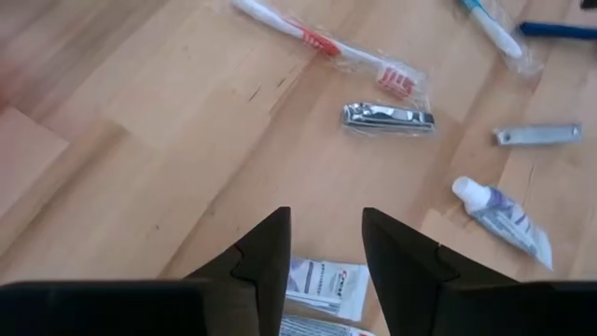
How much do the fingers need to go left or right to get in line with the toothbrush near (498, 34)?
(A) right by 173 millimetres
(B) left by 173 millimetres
A
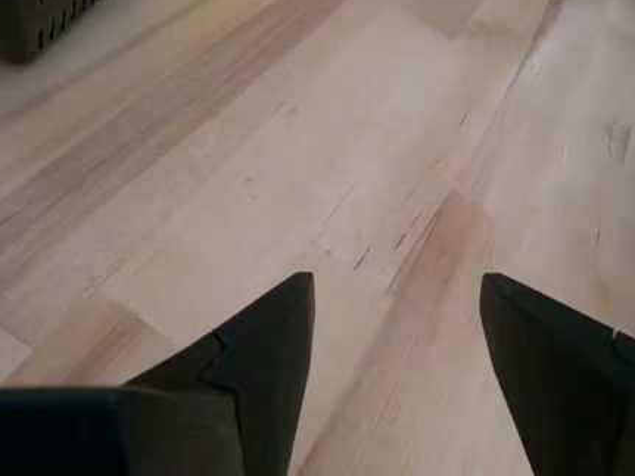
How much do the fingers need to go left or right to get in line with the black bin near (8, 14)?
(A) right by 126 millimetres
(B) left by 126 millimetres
B
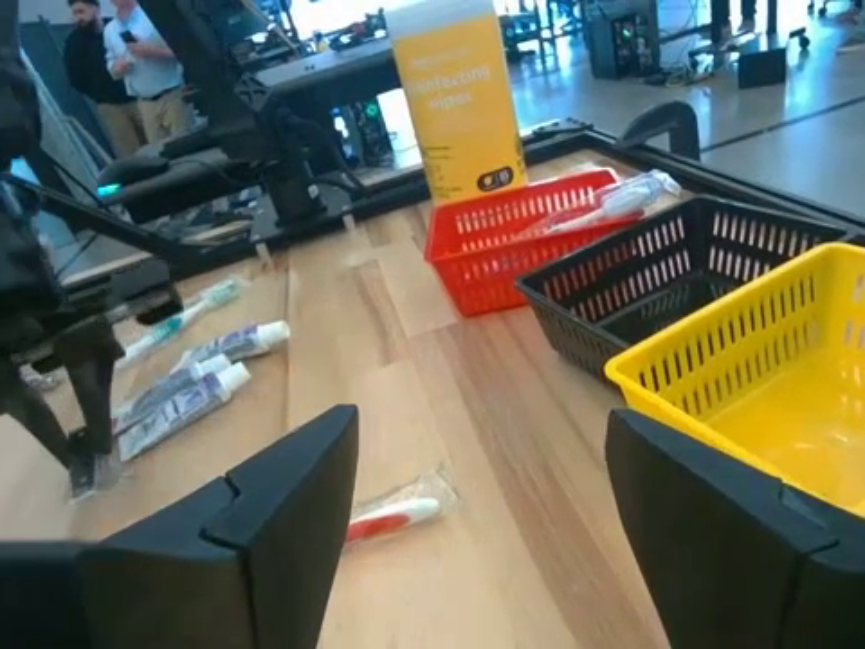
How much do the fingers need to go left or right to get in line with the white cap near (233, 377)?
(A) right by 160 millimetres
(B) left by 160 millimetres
B
